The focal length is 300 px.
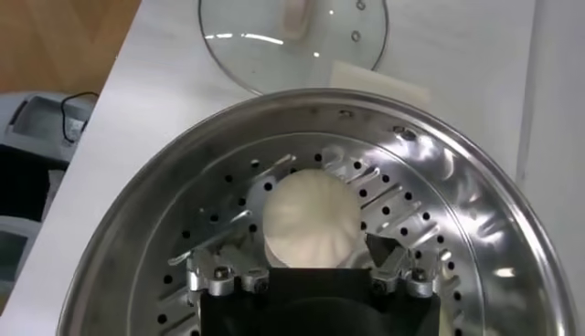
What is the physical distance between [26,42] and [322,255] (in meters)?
1.525

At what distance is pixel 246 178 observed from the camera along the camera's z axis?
252 millimetres

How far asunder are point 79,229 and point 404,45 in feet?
1.703

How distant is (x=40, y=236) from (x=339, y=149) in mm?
371

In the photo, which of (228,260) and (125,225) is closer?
(228,260)

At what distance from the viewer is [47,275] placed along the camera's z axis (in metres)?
0.350

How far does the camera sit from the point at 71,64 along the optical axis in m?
1.161

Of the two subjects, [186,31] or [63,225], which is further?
[186,31]

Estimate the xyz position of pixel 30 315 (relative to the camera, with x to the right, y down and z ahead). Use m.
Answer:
(-0.303, 0.167, 0.340)

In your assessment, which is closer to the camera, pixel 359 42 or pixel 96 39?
pixel 359 42

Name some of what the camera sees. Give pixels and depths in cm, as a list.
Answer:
- steamer (475, 228): 23.4 cm

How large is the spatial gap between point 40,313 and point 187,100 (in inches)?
12.04

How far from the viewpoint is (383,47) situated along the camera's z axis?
0.458m

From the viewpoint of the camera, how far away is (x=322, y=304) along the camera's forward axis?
0.436 feet

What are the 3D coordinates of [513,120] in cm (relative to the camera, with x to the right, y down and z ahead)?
(33.5, -7.5, 45.8)

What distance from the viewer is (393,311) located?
0.435ft

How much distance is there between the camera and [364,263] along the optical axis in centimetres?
25.2

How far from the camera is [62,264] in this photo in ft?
1.161
